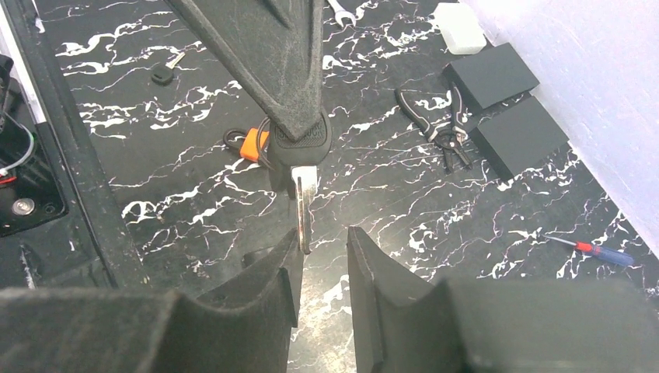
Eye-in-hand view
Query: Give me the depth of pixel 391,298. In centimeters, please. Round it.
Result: Approx. 7 centimeters
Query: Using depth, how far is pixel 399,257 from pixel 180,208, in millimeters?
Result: Approx. 290 millimeters
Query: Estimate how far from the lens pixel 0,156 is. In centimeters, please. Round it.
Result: Approx. 36 centimeters
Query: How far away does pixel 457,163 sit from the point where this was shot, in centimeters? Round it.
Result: Approx. 53 centimeters
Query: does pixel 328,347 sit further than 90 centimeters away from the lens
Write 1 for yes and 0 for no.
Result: 0
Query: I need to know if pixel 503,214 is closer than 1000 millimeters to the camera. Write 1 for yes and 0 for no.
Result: 1
